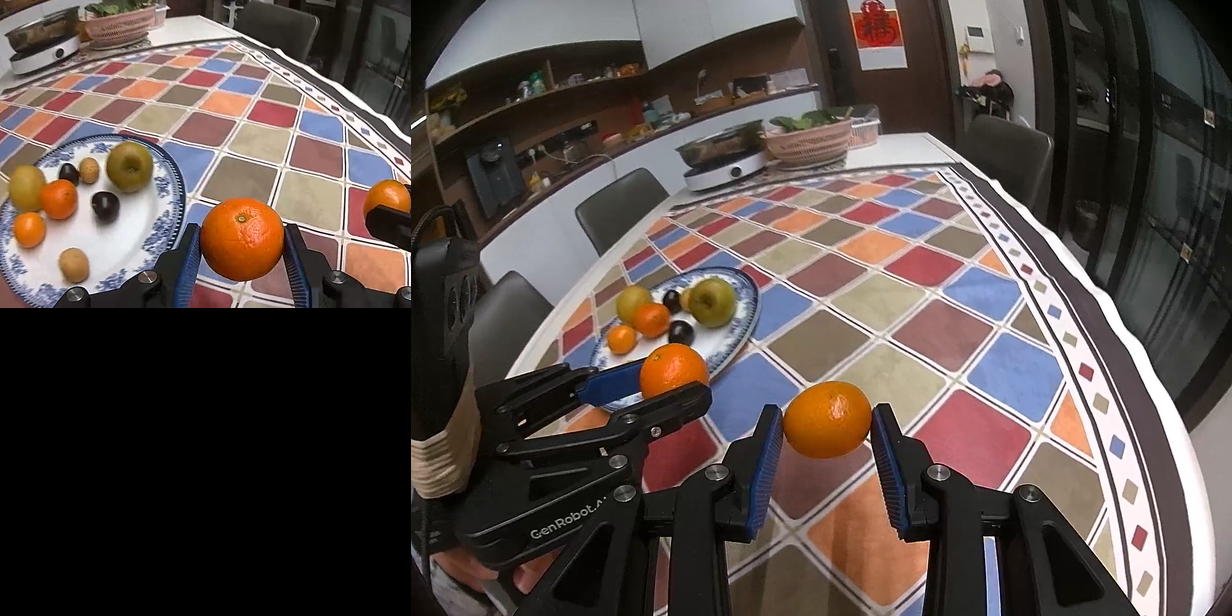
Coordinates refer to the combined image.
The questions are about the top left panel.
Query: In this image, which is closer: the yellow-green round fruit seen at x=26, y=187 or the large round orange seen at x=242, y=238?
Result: the large round orange
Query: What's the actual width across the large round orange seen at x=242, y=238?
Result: 3.8 centimeters
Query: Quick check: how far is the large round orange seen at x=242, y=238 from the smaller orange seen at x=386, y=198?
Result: 8.9 centimeters
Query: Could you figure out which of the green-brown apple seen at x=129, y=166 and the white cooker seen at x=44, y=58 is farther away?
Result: the white cooker
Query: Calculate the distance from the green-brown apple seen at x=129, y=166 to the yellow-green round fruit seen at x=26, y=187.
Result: 11.4 centimeters
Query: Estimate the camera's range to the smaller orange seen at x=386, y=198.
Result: 12.8 centimeters
